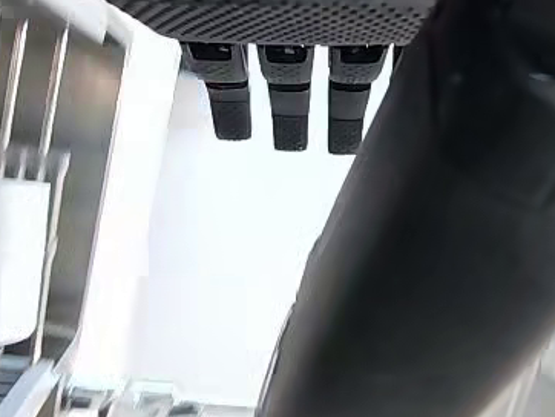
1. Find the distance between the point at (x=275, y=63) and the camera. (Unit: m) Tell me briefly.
0.138 m, roughly.
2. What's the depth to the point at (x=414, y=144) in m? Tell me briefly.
Somewhere near 0.050 m.
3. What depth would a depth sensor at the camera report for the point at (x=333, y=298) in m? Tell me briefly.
Estimated at 0.061 m.
